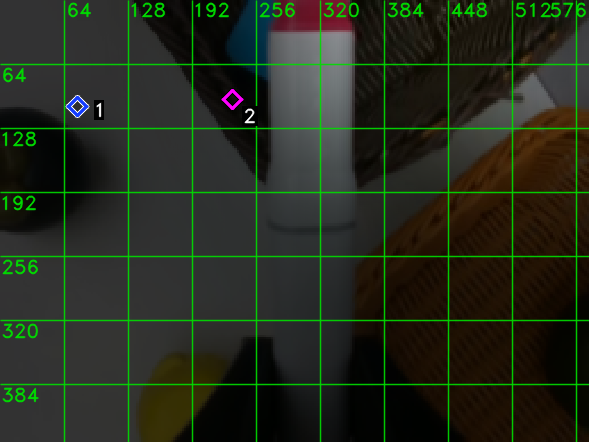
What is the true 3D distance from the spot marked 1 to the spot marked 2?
13.1 centimetres.
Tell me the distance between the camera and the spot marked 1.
31.5 centimetres.
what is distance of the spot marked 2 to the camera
22.8 centimetres.
